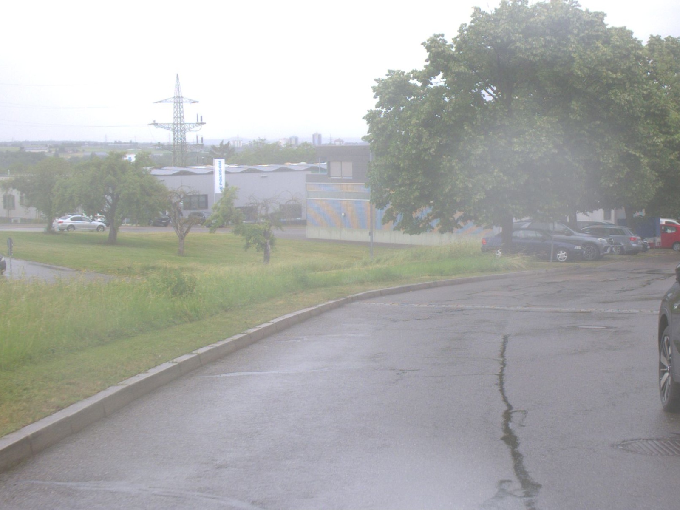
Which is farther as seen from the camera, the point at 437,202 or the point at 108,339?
the point at 437,202

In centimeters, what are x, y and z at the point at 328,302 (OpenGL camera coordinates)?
(-20, -83, -2577)

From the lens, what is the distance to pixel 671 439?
10.8 metres

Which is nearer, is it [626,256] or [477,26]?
[477,26]

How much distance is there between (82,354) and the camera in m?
15.2

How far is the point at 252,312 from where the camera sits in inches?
923

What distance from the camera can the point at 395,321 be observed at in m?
23.5

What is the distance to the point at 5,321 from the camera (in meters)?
16.1

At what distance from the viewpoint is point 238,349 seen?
55.9 ft

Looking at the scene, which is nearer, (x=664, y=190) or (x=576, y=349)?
(x=576, y=349)

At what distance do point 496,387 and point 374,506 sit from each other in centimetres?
607

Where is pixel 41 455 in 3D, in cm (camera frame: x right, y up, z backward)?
(-200, -134, -979)

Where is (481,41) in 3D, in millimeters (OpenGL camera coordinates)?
(4657, 6990, -47932)

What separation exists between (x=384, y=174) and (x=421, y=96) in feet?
9.79

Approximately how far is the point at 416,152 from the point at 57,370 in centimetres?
3480

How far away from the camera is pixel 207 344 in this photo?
17042mm

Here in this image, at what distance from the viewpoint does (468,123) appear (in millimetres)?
47850

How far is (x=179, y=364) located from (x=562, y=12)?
35.3m

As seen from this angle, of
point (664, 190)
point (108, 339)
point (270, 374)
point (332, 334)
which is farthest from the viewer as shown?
point (664, 190)

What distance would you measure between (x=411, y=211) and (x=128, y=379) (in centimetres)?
3460

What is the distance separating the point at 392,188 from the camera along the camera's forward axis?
49.1 metres

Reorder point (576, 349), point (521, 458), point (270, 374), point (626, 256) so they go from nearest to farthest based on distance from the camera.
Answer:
1. point (521, 458)
2. point (270, 374)
3. point (576, 349)
4. point (626, 256)

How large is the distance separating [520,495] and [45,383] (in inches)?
214
